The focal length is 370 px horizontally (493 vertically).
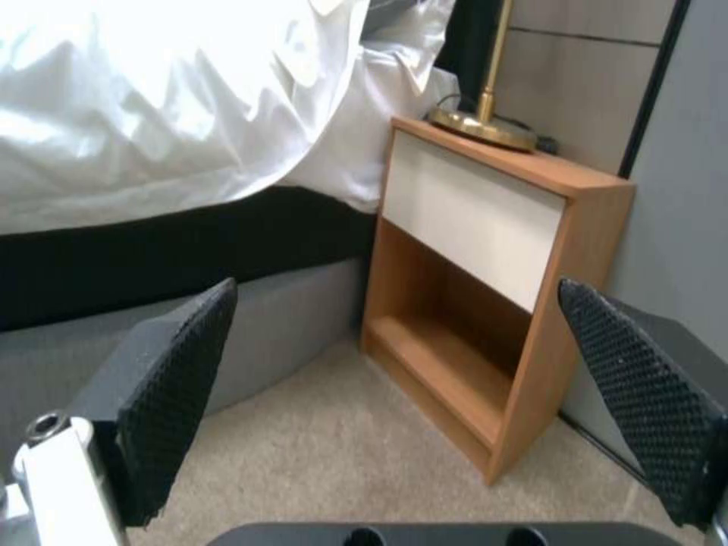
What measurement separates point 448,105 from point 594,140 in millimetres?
311

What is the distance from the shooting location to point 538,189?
0.549 metres

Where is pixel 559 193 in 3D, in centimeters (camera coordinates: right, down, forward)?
(27.9, -8.4, 52.2)

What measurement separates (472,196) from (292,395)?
1.551 ft

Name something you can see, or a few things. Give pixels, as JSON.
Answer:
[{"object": "wooden nightstand", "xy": [486, 295]}]

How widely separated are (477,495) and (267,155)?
0.590 m

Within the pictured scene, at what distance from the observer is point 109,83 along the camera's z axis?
40.3 centimetres

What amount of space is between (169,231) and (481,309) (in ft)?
2.511

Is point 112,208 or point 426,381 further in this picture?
point 426,381

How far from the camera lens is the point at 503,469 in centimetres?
71.6

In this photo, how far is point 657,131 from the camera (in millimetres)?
687

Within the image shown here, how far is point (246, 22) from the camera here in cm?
49.0

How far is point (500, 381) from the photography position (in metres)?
0.840

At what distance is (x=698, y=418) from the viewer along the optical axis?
7.3cm

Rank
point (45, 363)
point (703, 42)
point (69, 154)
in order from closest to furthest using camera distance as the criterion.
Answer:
point (69, 154)
point (45, 363)
point (703, 42)

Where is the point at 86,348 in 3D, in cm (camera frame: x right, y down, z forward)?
(-39.3, 8.1, 51.3)

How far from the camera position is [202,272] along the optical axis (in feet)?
1.931

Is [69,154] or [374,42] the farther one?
[374,42]
